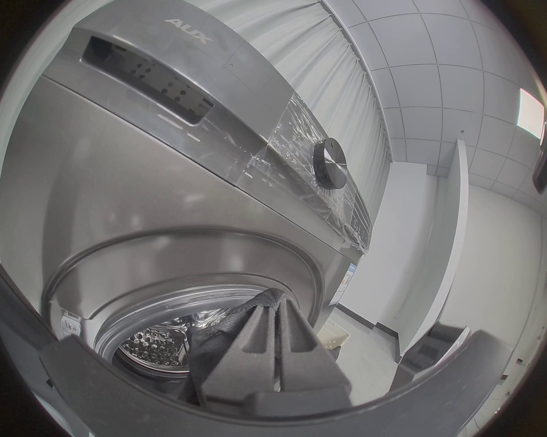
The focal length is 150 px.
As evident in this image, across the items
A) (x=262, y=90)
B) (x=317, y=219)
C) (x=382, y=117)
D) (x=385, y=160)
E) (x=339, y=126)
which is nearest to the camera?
(x=262, y=90)

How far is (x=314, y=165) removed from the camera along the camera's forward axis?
0.512ft

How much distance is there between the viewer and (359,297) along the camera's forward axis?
196.9 centimetres

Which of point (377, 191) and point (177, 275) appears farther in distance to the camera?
point (377, 191)

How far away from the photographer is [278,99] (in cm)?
11.9

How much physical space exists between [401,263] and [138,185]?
2769mm

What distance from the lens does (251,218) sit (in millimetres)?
133

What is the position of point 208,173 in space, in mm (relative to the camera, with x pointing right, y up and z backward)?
(-47, 33, -101)

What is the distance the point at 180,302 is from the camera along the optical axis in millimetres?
113

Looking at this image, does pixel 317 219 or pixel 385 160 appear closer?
pixel 317 219

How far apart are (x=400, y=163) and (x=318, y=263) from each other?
3339 millimetres

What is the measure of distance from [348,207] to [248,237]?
0.18 metres

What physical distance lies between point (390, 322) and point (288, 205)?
2.76m

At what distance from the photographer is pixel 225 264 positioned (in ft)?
0.46

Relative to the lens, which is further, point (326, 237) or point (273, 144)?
point (326, 237)

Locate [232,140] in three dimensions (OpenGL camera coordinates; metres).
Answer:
(-0.031, 0.060, -0.103)

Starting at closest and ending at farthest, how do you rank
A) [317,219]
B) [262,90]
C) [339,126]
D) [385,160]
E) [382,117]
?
1. [262,90]
2. [317,219]
3. [339,126]
4. [382,117]
5. [385,160]

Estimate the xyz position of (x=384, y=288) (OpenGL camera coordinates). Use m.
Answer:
(1.707, -1.081, -1.797)

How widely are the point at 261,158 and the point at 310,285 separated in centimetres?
22.4

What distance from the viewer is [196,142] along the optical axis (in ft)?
0.30

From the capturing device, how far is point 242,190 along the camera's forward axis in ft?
0.39

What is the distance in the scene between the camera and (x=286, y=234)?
165mm

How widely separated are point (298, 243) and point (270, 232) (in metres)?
0.05
